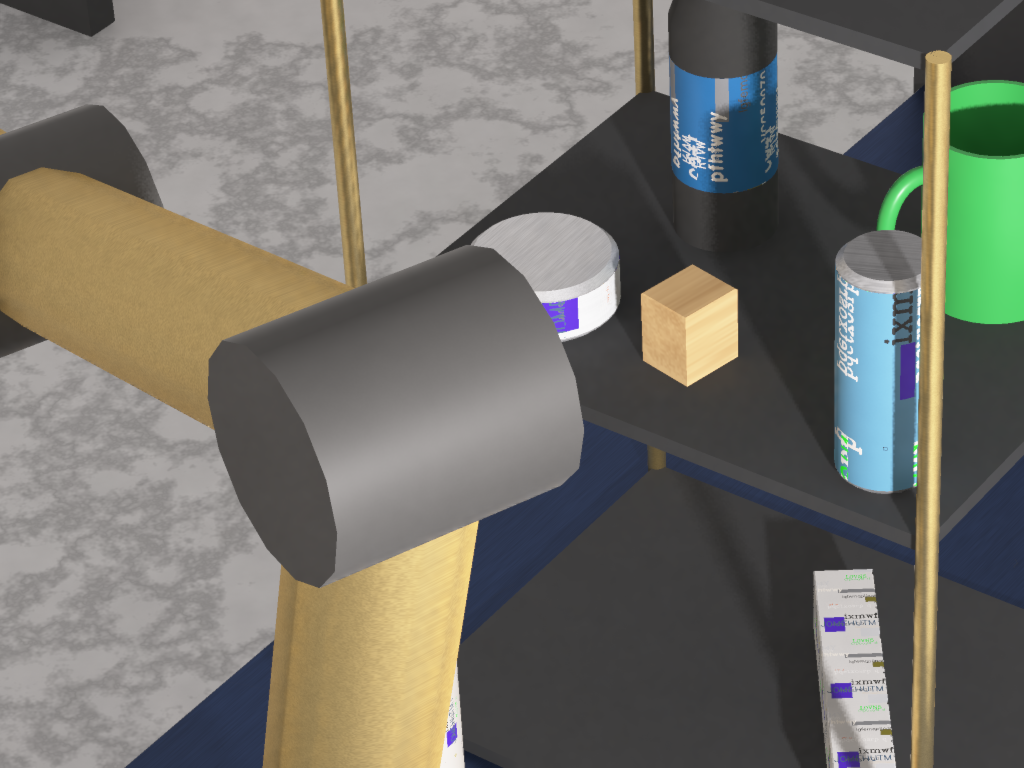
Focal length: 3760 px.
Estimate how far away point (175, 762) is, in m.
2.24
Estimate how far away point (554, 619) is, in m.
2.31
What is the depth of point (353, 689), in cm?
165.7
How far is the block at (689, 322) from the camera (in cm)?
204.2
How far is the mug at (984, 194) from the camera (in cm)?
205.1
